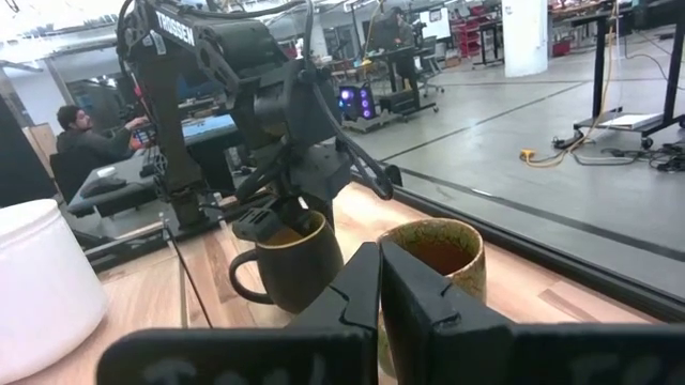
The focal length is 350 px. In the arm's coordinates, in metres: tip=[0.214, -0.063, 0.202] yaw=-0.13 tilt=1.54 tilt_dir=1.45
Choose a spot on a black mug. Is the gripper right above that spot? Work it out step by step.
Black mug: at (301, 262)
Spot straight below the gripper: below the picture
Error right in the picture ≈ -0.082 m
Error up in the picture ≈ 0.228 m
Picture right, in the arm's axes = (cos(yaw), sin(yaw)) = (cos(-0.13), sin(-0.13)) = (0.992, -0.130)
Picture up, in the arm's axes = (-sin(yaw), cos(yaw)) = (0.130, 0.992)
Move = error right × picture right + error up × picture up = -0.082 × (0.992, -0.130) + 0.228 × (0.130, 0.992) = (-0.052, 0.237) m
New position = tip + move = (0.214, -0.063) + (-0.052, 0.237) = (0.162, 0.174) m
Distance to move = √((-0.052)² + 0.237²) = 0.243 m
Lined up (within 0.02 m)? 0.243 ≥ 0.02, so no
